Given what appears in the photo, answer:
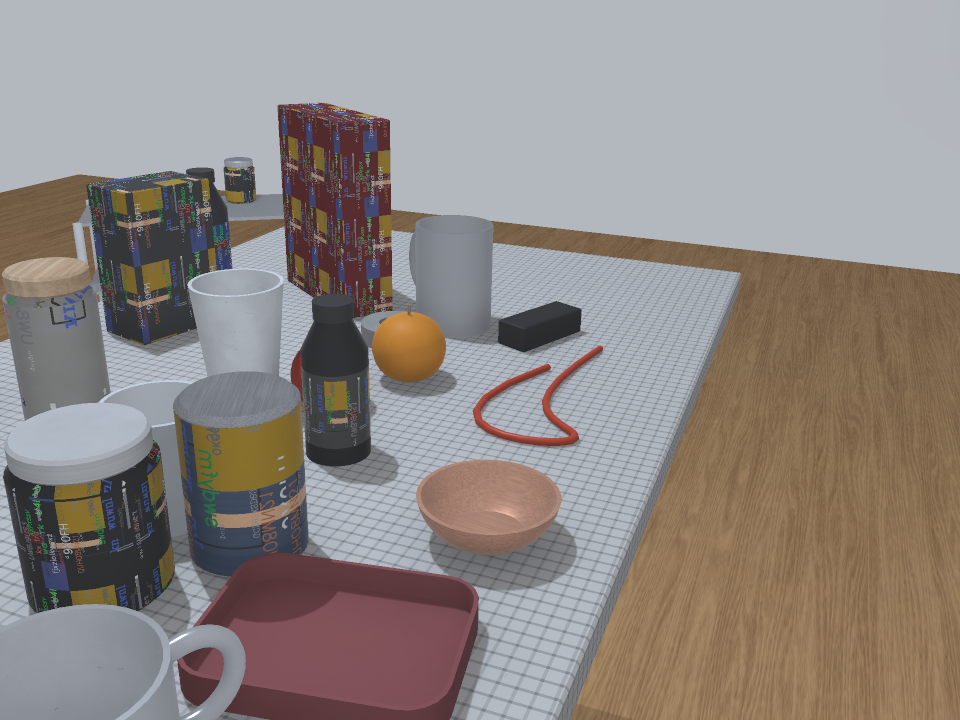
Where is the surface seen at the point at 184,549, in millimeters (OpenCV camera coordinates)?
(-189, 121, 587)

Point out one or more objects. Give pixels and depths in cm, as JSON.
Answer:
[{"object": "bowl", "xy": [488, 505], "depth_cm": 63.3}, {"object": "tray", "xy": [339, 640], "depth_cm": 50.5}]

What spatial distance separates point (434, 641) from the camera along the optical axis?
506 mm

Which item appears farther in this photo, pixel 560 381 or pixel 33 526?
pixel 560 381

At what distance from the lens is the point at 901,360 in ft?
11.43

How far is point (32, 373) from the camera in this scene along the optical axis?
2.152ft

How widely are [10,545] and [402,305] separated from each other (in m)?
0.53

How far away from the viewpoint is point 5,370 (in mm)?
845

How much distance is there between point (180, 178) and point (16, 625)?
609 millimetres

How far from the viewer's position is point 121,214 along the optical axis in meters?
0.86

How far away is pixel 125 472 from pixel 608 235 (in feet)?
15.70

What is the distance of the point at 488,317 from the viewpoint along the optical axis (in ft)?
3.17

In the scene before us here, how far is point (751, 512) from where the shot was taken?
8.021ft

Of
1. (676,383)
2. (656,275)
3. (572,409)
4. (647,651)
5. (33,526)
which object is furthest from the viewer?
(647,651)

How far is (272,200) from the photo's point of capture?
2.23m

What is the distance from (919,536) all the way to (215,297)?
217.3 centimetres

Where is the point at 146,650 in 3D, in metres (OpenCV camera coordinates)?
(-0.149, 0.130, 0.409)

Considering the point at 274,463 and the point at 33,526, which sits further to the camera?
the point at 274,463
